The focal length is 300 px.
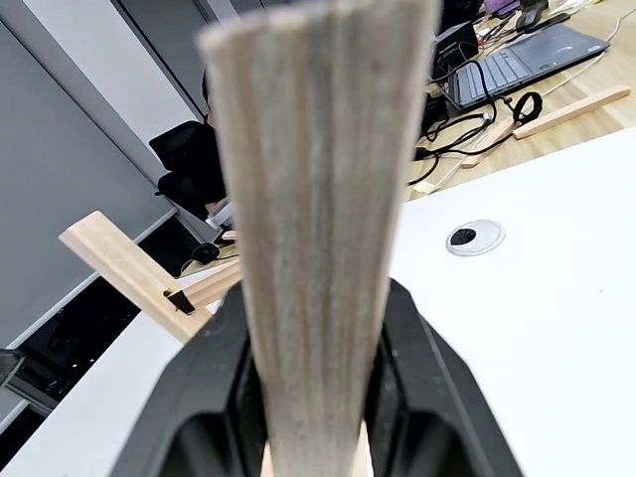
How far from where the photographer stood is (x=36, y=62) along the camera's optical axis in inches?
54.52

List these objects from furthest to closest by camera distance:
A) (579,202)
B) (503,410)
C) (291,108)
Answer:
1. (579,202)
2. (503,410)
3. (291,108)

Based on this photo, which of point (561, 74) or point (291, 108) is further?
point (561, 74)

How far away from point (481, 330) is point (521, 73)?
61.5cm

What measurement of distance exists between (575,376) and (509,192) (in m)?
0.231

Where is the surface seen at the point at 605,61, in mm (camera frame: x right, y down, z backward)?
(468, -318, -478)

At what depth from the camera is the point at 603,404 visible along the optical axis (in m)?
0.167

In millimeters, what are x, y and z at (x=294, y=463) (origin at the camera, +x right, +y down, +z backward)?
(-6, 54, -79)

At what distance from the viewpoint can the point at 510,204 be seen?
33.6 cm

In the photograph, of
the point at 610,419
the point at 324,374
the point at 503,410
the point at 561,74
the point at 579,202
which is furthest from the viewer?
the point at 561,74

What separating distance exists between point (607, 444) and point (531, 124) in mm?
433

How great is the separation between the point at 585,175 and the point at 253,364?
39.0cm

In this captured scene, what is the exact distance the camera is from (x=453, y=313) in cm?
26.7

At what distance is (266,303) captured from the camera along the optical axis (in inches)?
2.20

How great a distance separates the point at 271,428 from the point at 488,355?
0.208 meters

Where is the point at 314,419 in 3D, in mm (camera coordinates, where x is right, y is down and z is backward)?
(-1, 38, -70)

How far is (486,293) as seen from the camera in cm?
26.4

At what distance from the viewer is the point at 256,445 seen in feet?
0.219

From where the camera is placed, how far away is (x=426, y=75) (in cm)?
4.3

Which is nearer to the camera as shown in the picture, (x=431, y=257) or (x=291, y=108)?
(x=291, y=108)

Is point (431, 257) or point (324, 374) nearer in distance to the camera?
point (324, 374)

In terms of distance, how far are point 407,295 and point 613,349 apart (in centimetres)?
19.9

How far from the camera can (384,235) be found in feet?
0.170
